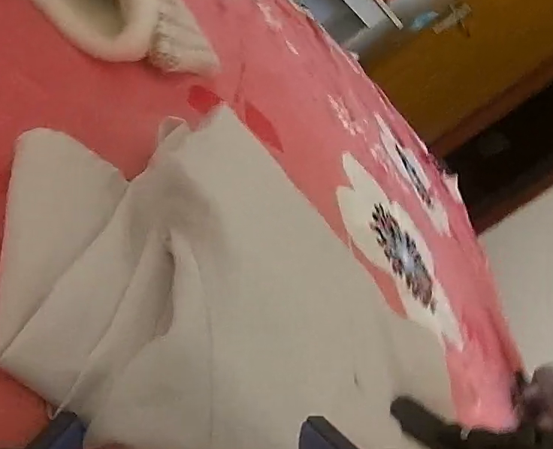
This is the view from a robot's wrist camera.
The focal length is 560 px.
1. How far away does the spot at 16,25 sit from the point where this was shot?
~23.5 centimeters
2. How far is the spot at 415,150 to the spot at 143,42?
~95.4 centimeters
3. Is it the spot at 412,100 or the spot at 415,150 that's farther from the camera?
the spot at 412,100
